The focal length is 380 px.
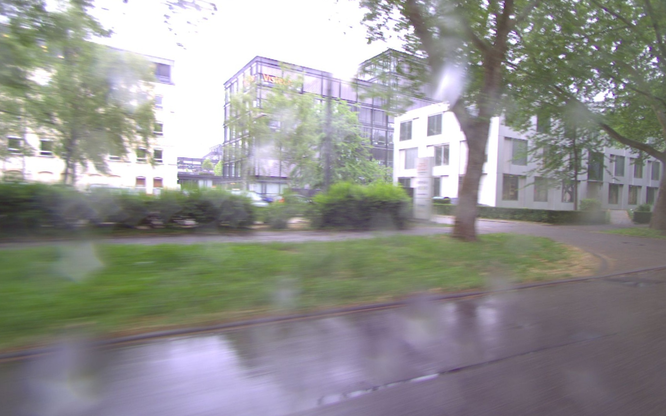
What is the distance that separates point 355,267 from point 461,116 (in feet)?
21.6

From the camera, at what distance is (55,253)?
7660 millimetres

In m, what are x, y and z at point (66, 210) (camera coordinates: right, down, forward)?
(-7.71, 0.06, 11.24)

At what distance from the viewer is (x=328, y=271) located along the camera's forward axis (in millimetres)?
7272

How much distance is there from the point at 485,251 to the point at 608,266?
2.95 metres

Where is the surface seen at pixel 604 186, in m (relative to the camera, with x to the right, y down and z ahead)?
(33.29, -2.56, 45.64)

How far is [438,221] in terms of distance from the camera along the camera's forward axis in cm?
1883

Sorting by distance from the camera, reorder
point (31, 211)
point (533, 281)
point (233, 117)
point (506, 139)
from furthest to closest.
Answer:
point (506, 139)
point (233, 117)
point (31, 211)
point (533, 281)

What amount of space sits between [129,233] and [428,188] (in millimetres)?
13063

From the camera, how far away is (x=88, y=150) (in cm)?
2694

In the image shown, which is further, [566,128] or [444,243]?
[566,128]

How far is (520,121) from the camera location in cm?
2536

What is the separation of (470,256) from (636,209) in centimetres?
2755

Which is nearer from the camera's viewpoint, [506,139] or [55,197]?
[55,197]

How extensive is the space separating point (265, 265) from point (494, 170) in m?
32.9

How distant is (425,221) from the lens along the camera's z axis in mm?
18569

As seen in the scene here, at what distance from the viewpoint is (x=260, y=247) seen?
9381 mm

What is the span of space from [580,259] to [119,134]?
2366 cm

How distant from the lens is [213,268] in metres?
7.18

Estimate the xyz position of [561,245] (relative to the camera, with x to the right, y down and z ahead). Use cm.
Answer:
(736, 118, 1207)

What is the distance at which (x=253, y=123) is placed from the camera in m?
34.4

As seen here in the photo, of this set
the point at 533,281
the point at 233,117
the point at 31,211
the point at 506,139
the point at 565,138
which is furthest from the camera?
the point at 506,139

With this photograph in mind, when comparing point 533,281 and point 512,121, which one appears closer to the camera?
point 533,281
